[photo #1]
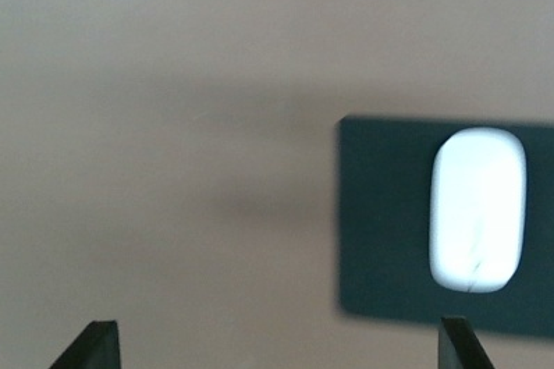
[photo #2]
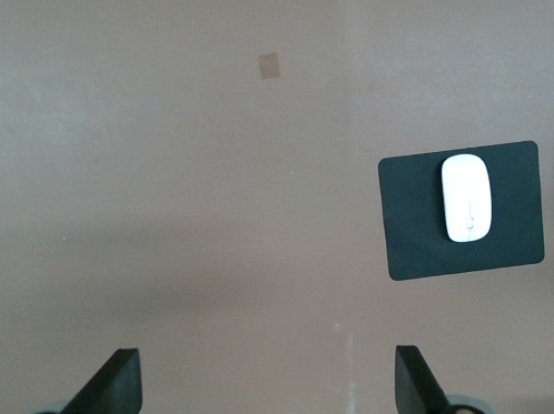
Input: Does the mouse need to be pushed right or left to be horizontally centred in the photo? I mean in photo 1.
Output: left
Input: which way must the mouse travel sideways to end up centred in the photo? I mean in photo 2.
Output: left
